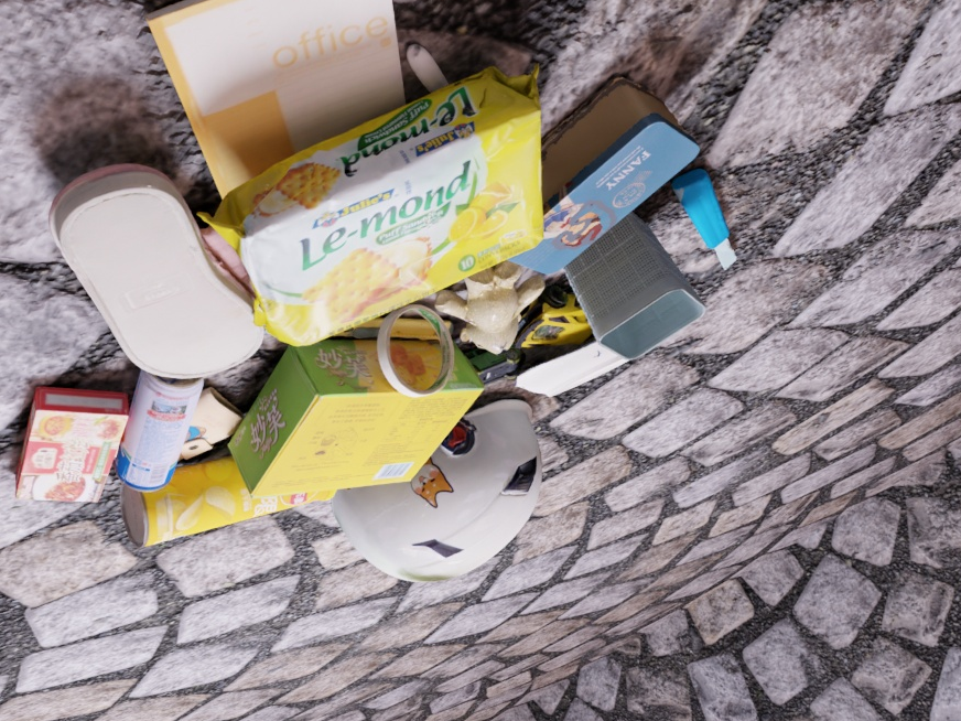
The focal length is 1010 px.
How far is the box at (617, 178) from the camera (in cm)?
82.3
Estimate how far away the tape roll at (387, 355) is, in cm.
93.8
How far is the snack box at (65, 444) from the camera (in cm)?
89.3
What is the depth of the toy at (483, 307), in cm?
93.0
